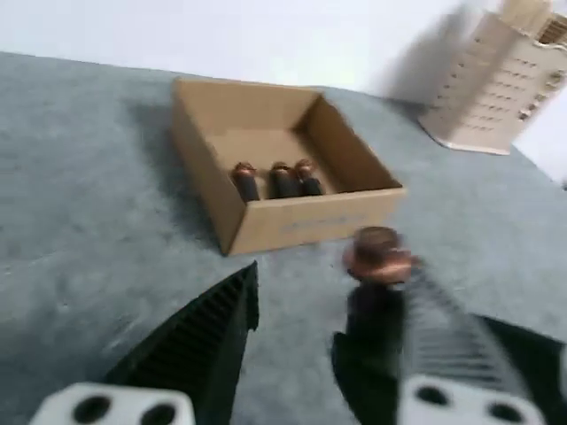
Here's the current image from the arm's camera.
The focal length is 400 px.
Need depth of the beige tower-shaped model at (505, 84) from the camera.
The depth at the beige tower-shaped model at (505, 84) is 50.1cm.
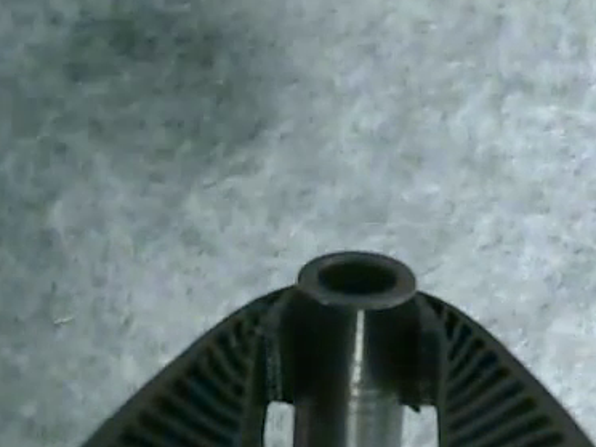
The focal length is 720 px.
Need depth of the spot at pixel (439, 358) from the camera.
The depth at the spot at pixel (439, 358) is 10.8cm.
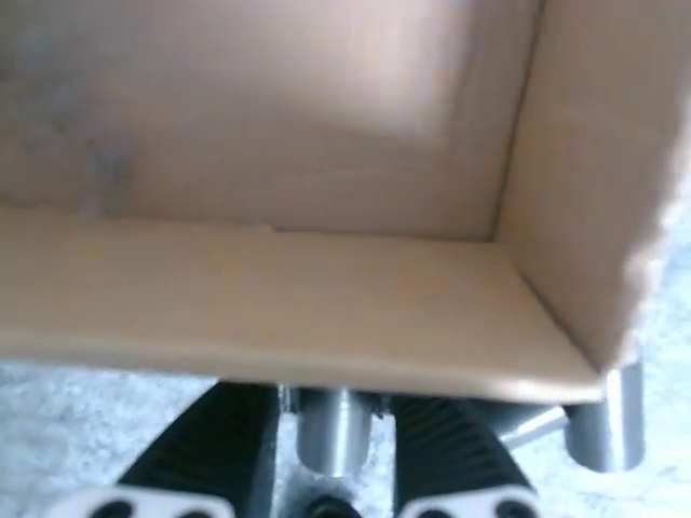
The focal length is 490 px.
Need depth of the cardboard box at (325, 313) from the camera.
The depth at the cardboard box at (325, 313) is 6.4cm.
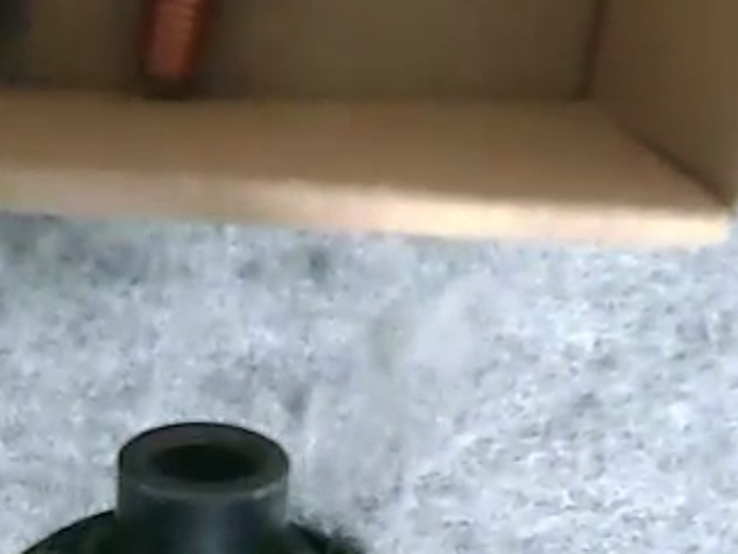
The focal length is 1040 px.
Need depth of the spot at pixel (690, 331) from the camera.
The depth at the spot at pixel (690, 331) is 16.6cm.
